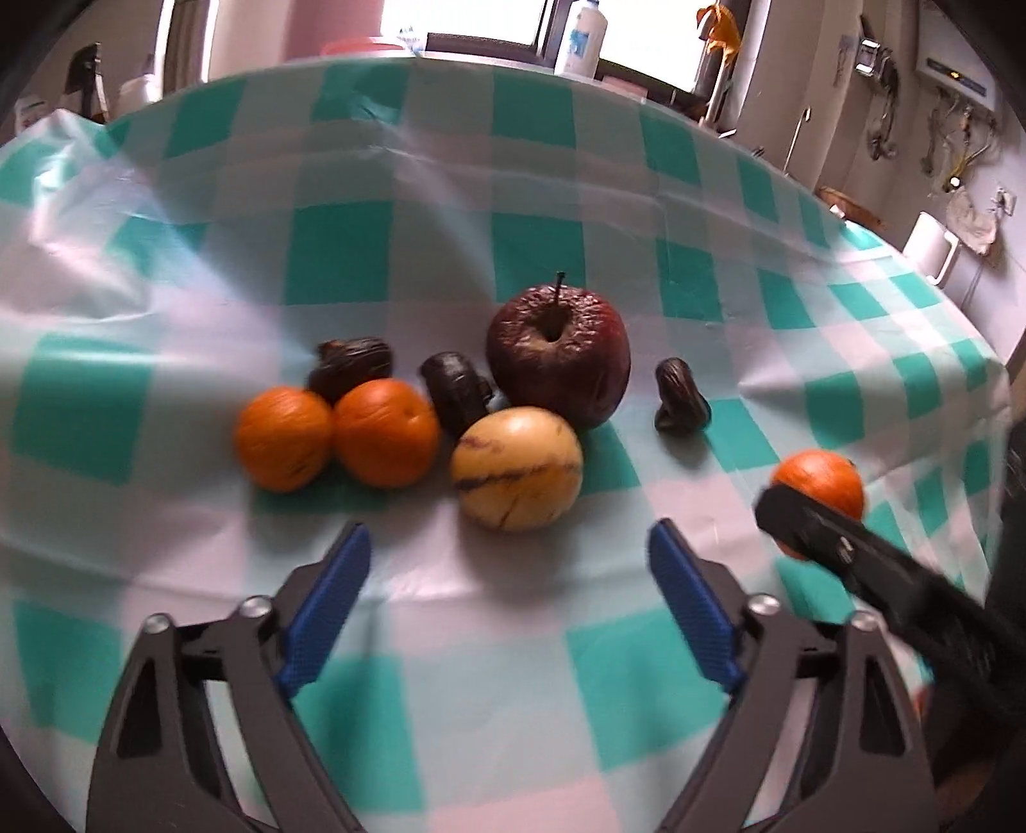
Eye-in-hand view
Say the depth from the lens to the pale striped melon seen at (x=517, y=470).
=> ~12.7 centimetres.
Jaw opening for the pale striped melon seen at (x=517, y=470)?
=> ~4.6 centimetres.
